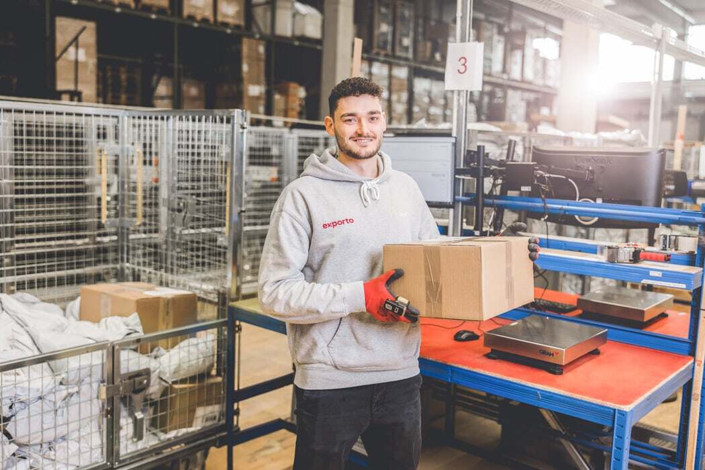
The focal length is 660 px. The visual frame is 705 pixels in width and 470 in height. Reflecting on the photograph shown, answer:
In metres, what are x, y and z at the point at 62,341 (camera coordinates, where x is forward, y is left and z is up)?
(2.54, 1.12, -0.41)

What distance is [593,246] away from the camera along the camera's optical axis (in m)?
2.62

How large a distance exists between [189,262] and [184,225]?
0.67 feet

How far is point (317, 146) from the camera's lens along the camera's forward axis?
21.1ft

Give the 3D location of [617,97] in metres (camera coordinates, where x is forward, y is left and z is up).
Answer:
(15.33, -6.17, 3.22)

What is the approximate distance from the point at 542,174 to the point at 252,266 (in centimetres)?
377

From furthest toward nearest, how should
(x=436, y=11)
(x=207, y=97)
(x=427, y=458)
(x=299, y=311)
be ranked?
(x=436, y=11)
(x=207, y=97)
(x=427, y=458)
(x=299, y=311)

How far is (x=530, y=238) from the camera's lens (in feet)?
6.58

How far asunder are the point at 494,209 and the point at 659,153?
731 millimetres

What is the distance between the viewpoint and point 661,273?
2164mm

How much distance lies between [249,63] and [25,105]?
3.68 metres

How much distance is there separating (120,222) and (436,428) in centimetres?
195

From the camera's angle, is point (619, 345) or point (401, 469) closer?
point (401, 469)

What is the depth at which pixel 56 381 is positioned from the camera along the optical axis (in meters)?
2.37

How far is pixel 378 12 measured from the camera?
7.49 m

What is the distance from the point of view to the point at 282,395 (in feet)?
12.7

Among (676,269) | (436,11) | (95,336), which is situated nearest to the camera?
(676,269)

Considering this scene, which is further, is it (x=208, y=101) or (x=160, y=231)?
(x=208, y=101)

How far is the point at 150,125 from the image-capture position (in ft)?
13.3

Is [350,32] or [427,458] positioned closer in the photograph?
[427,458]

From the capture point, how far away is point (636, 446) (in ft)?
8.49

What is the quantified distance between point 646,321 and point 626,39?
256 centimetres

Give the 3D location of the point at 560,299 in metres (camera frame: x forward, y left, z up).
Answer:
(2.99, -0.95, -0.29)
